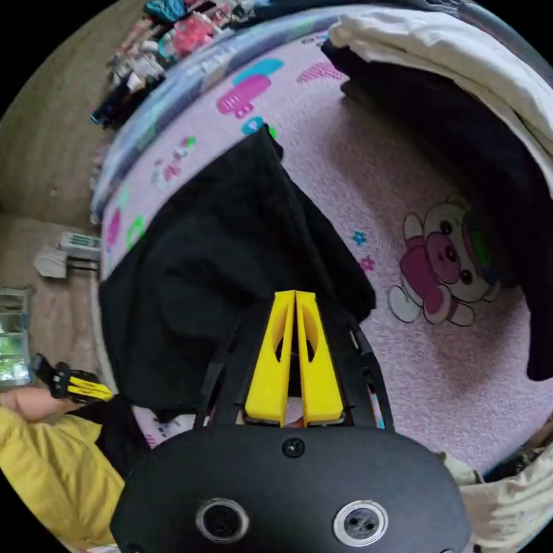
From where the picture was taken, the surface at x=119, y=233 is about 43.8 centimeters away.
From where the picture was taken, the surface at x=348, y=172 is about 18.9 centimeters away.
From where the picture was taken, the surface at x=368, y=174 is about 17.9 centimeters away.
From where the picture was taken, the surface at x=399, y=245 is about 16.0 centimeters away.
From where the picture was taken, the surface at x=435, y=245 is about 14.4 centimeters away.
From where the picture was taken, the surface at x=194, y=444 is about 4.0 centimeters away.
